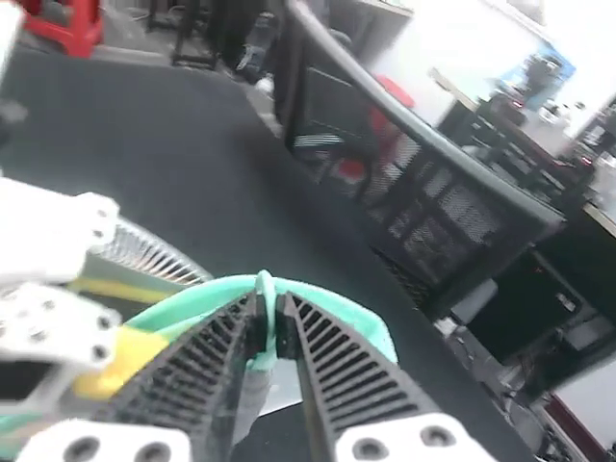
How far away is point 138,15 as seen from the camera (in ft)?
6.773

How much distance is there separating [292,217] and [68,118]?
0.288 metres

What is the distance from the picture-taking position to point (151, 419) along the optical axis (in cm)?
8.3

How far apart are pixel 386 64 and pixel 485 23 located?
21.44 inches

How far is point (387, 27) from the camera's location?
231.5 cm

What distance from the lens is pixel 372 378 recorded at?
0.097 metres

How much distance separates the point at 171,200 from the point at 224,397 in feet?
1.405

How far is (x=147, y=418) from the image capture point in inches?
3.29

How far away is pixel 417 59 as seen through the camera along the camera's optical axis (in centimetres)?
222.8

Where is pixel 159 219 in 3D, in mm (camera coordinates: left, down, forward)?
(153, -6, 470)

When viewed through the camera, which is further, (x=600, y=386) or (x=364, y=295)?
(x=600, y=386)

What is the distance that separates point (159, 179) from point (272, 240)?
0.150 m

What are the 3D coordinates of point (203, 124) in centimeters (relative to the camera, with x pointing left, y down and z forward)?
(14.0, -14.3, 61.9)

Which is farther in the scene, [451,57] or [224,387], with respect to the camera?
[451,57]

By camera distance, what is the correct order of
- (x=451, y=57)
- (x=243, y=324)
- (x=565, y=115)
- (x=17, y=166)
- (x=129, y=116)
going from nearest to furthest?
1. (x=243, y=324)
2. (x=17, y=166)
3. (x=129, y=116)
4. (x=565, y=115)
5. (x=451, y=57)

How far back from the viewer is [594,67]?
5.434ft

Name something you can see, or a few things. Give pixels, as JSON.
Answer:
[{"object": "teal zipper pull cord", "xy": [264, 282]}]

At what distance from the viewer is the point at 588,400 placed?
5.561 ft
